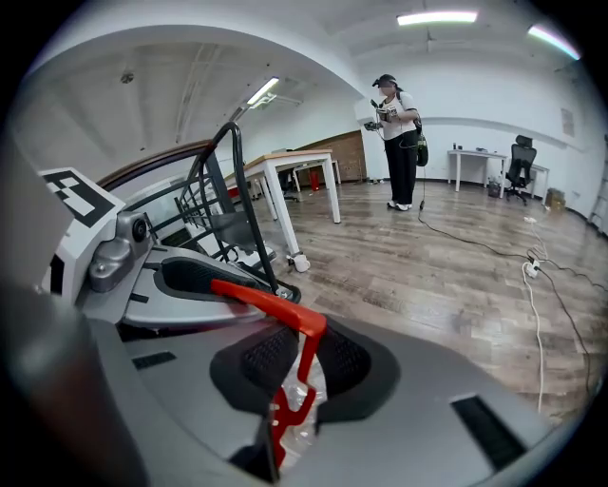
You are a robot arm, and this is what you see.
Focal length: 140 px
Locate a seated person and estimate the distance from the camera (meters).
I don't see any seated person in this image.
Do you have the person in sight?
Yes.
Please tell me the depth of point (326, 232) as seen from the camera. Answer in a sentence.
The distance from the camera to point (326, 232) comes out to 1.41 m.
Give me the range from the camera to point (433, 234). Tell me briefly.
The depth of point (433, 234) is 0.96 m.
